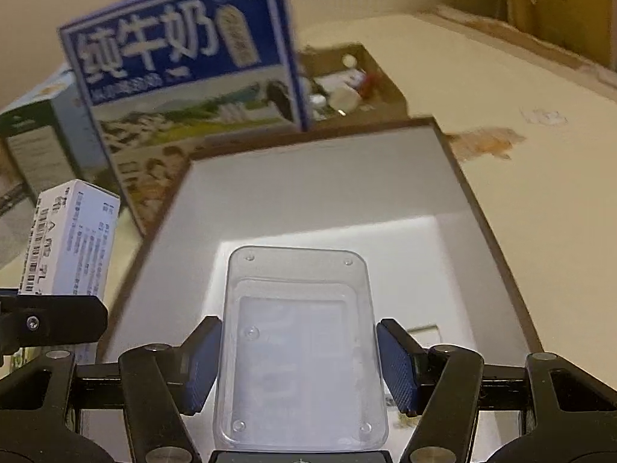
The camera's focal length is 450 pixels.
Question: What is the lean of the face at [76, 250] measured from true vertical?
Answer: 14 degrees

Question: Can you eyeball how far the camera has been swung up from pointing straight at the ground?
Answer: 52 degrees

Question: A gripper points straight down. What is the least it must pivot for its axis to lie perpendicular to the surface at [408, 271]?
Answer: 2 degrees

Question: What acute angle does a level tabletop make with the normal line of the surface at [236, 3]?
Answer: 2 degrees

